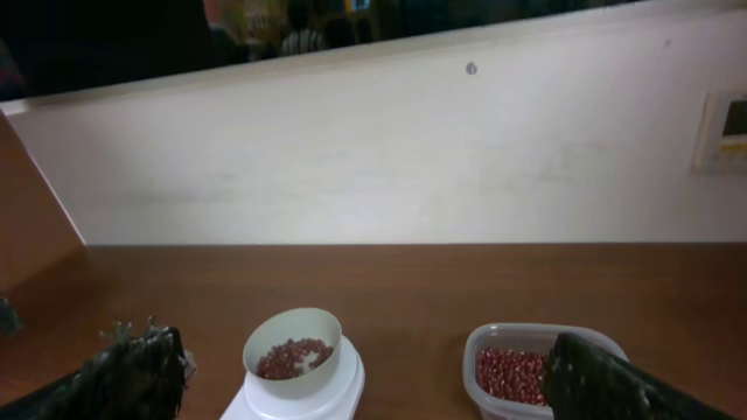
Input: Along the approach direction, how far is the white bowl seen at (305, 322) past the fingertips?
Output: 32.7cm
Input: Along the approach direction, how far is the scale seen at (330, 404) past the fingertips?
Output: 22.5cm
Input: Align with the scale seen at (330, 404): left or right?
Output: Left
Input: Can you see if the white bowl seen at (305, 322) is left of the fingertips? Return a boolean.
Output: True
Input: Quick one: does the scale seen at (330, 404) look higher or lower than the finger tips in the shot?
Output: Lower
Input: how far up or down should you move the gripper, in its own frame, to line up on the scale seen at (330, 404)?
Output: Down 30.7cm
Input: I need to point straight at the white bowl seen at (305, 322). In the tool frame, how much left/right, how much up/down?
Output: Left 9.0cm / down 27.8cm
